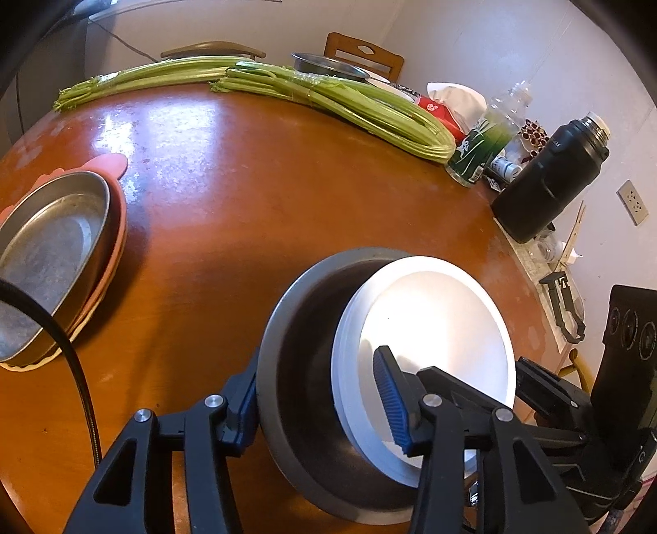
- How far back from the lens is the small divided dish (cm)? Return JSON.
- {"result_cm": null}
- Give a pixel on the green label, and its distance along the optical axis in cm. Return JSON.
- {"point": [481, 144], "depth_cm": 29.7}
